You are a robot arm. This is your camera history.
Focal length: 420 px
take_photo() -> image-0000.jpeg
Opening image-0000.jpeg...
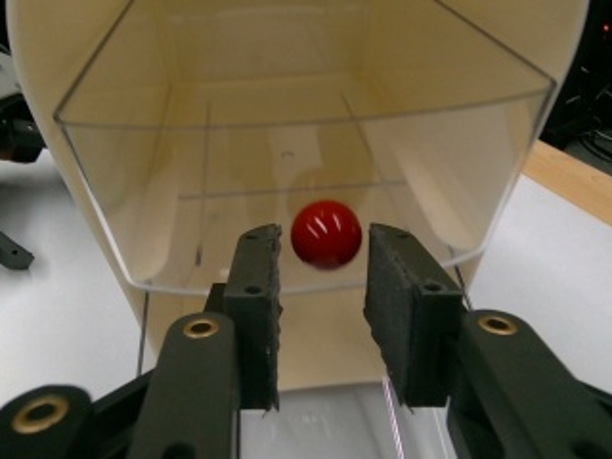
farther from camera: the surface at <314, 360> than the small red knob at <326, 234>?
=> Yep
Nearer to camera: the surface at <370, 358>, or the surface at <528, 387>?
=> The surface at <528, 387>
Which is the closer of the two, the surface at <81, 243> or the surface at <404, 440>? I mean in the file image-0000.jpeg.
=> The surface at <404, 440>
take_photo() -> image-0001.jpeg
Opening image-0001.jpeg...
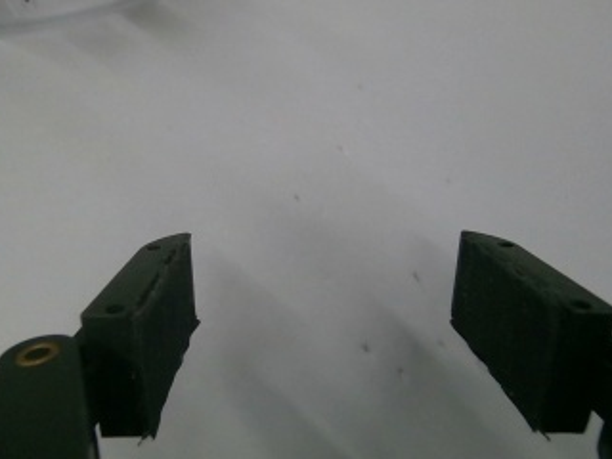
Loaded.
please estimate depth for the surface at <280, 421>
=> ~4 inches
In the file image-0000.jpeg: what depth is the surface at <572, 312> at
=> ~10 inches
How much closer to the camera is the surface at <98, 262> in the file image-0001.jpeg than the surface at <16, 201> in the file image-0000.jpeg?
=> 8 inches
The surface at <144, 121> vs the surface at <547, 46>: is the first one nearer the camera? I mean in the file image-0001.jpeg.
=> Yep
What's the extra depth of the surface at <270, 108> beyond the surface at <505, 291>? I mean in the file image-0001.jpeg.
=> ~3 inches
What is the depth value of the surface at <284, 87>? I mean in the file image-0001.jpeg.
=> ~6 inches
